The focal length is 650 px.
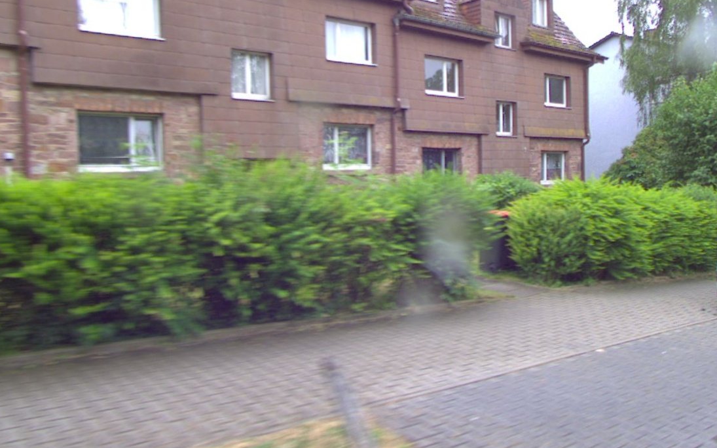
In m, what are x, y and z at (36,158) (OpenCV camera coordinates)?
(-6.06, -1.19, 12.25)

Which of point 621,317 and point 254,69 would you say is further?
point 254,69

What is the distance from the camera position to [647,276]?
11.4 meters

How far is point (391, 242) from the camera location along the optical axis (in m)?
7.46

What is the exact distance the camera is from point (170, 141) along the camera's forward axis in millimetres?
13901

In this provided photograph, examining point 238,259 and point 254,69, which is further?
point 254,69

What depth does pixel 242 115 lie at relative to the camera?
14.8m

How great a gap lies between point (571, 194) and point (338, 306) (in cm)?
477

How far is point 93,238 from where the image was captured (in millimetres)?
5468

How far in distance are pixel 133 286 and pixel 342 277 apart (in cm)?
254

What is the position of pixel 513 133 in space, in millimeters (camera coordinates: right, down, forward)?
(5104, -2877, 21310)

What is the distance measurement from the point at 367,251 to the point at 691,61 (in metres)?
24.5

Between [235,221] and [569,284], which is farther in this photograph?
[569,284]

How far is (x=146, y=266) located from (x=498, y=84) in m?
17.1

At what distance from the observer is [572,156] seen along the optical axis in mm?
23922

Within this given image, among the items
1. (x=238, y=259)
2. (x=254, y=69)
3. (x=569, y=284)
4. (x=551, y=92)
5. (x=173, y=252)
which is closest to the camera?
(x=173, y=252)

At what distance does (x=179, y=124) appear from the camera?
14.0 meters

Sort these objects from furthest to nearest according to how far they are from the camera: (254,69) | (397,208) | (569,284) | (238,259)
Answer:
(254,69) > (569,284) > (397,208) > (238,259)

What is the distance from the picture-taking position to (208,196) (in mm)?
5978

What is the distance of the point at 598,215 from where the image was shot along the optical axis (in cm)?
1004

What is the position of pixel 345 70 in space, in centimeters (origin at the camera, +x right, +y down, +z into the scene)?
(-34, -382, 1668)

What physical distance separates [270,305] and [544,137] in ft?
58.9

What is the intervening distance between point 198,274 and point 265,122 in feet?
30.9
